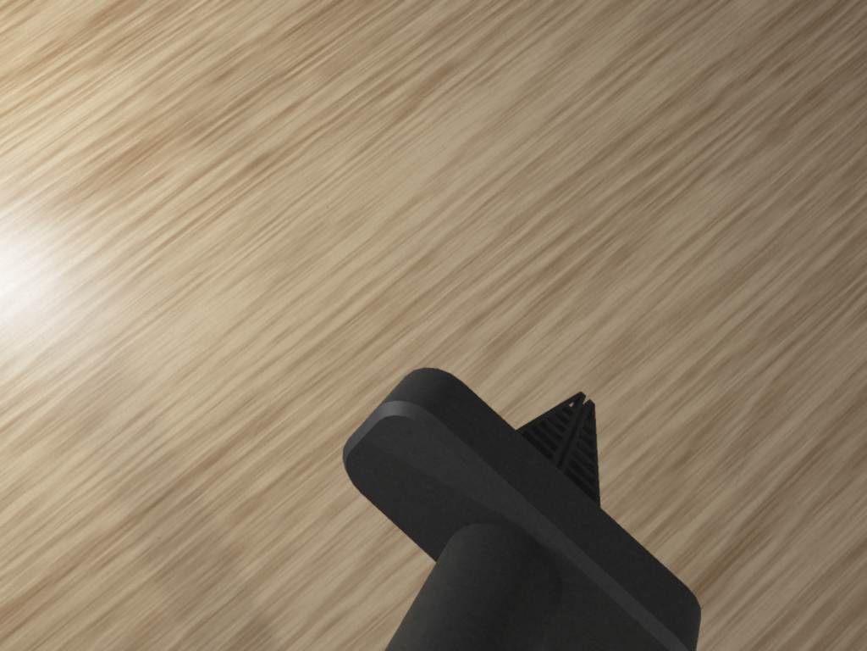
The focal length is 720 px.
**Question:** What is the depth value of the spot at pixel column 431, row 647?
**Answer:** 19.7 cm

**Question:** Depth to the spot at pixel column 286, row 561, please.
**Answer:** 49.3 cm

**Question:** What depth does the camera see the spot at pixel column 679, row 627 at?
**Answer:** 23.8 cm

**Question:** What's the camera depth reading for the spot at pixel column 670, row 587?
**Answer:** 24.8 cm

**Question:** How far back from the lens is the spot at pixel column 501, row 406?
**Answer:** 51.9 cm

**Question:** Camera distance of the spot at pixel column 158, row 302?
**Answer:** 53.9 cm

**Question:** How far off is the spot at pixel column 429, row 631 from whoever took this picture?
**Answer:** 20.2 cm

